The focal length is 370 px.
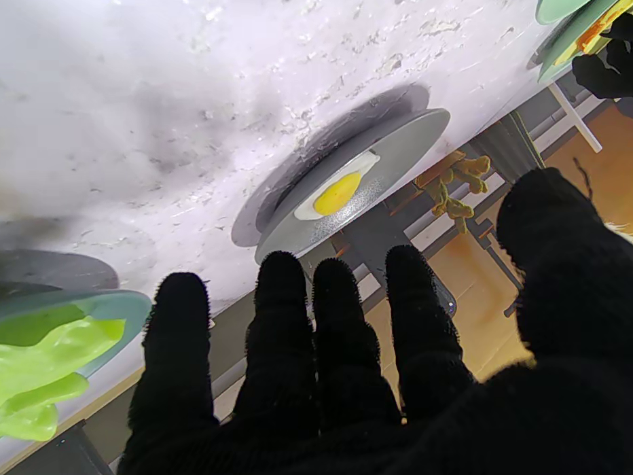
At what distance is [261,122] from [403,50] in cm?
8.1

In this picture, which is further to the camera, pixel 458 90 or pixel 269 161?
pixel 458 90

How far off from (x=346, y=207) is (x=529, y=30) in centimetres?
20.5

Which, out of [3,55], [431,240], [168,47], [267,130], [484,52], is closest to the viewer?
[3,55]

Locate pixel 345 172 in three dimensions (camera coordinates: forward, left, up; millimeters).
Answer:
(258, -21, 45)

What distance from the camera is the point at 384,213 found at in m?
0.61

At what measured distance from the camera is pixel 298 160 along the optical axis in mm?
211

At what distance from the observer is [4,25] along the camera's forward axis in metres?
0.07

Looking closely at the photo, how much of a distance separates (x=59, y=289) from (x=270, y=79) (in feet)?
0.42

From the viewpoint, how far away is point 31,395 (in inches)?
7.16

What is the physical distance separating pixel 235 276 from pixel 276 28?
10.65 inches

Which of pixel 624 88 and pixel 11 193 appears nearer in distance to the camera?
pixel 11 193

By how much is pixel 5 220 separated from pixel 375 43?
14.3 cm

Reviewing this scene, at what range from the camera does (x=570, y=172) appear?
70.2 cm

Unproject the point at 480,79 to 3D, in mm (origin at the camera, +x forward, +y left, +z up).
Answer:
(313, -144, 138)

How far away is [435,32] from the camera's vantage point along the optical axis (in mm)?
181

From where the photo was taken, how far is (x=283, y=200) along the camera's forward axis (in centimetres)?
23.8

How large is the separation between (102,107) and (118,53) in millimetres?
17

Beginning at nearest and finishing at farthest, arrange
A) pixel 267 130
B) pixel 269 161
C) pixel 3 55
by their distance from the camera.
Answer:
pixel 3 55
pixel 267 130
pixel 269 161

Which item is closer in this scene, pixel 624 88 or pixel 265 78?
pixel 265 78

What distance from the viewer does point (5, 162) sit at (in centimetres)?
9.6

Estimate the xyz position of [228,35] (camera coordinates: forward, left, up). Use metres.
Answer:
(0.104, 0.024, 0.056)

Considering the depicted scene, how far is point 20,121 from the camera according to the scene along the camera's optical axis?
0.09 m
